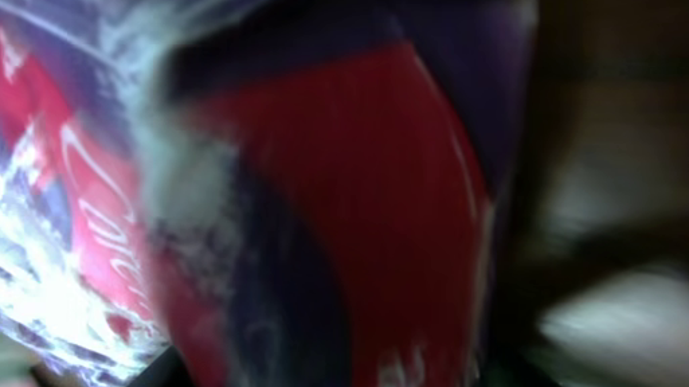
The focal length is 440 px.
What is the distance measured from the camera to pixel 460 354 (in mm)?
72

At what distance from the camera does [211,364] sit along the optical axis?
2.57 inches

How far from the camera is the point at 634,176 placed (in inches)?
2.72

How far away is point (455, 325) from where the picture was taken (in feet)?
0.229

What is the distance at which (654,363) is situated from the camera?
0.077 m

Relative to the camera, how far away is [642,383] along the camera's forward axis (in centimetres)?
7.9

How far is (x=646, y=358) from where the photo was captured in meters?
0.077
